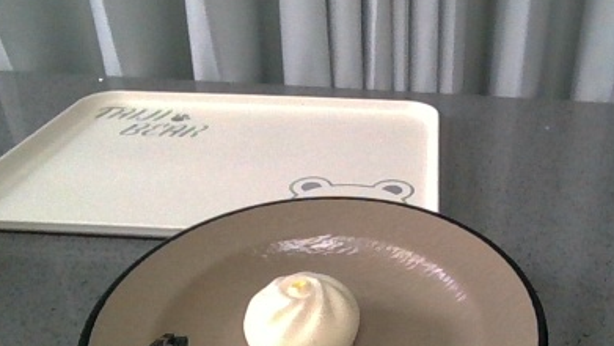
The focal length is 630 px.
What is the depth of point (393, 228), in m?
0.386
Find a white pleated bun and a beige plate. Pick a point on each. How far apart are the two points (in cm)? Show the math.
White pleated bun: pixel (302, 323), depth ≈ 29.7 cm
Beige plate: pixel (459, 332), depth ≈ 32.6 cm
Offset in the image plane ≈ 7.9 cm
Depth offset = 32.6 − 29.7 = 2.9 cm
Distance = √(offset in the image plane² + depth offset²) = √(7.9² + 2.9²) = 8.4 cm
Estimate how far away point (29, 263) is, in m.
0.428
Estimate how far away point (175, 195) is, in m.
0.504
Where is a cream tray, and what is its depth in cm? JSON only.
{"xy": [113, 167], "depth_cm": 54.7}
